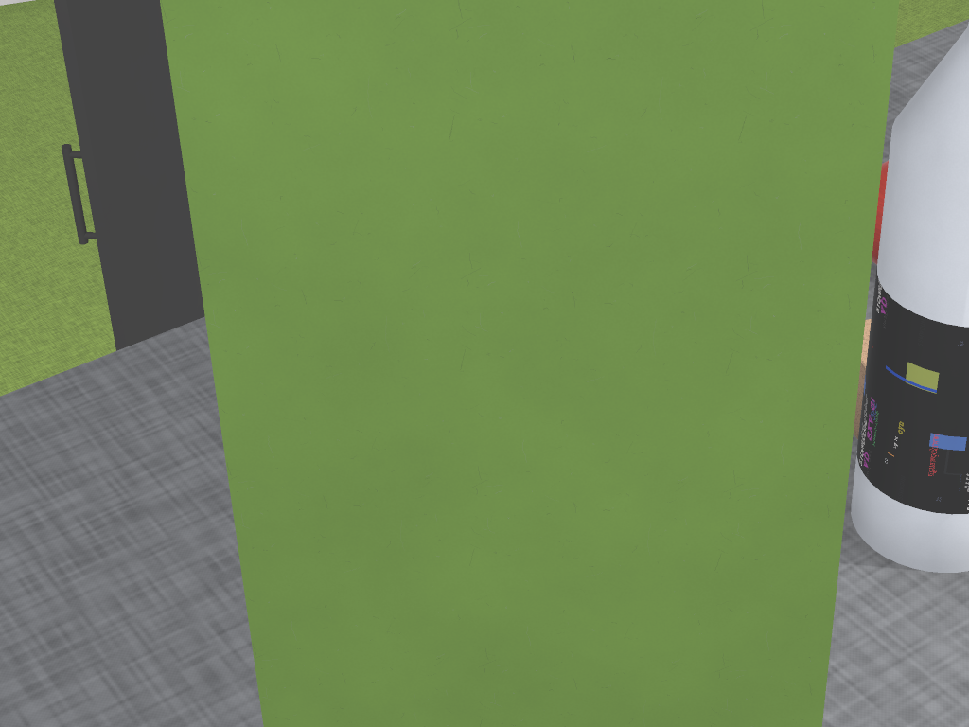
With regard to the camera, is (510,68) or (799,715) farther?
(799,715)

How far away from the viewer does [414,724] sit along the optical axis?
0.73 m

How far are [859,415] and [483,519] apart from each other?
17.97 inches

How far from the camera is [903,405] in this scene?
3.087 ft

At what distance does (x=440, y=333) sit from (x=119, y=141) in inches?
63.48

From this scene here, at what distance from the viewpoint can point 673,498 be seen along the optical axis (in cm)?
65.3

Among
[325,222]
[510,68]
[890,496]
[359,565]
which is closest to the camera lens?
[510,68]

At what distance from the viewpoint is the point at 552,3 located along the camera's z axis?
0.55m

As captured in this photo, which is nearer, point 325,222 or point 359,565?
point 325,222

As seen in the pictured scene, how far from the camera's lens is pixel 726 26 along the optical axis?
0.55 meters

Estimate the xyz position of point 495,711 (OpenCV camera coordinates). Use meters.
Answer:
(0.004, 0.131, 0.720)

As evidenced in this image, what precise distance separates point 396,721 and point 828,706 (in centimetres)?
27.5

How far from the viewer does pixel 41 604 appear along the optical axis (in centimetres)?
99.1

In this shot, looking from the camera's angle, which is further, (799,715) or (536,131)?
(799,715)

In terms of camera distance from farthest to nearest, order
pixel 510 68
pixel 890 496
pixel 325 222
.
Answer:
1. pixel 890 496
2. pixel 325 222
3. pixel 510 68

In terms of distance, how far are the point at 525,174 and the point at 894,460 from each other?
441 mm

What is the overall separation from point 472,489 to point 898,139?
33.2 centimetres

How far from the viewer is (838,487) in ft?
2.12

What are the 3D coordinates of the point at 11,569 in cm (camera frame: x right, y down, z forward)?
(-25.0, 10.9, 101.3)

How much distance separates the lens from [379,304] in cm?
61.3

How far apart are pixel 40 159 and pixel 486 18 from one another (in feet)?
8.42

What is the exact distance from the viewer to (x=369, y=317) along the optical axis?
2.021 ft

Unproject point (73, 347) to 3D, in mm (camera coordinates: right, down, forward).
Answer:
(-558, -21, 2595)
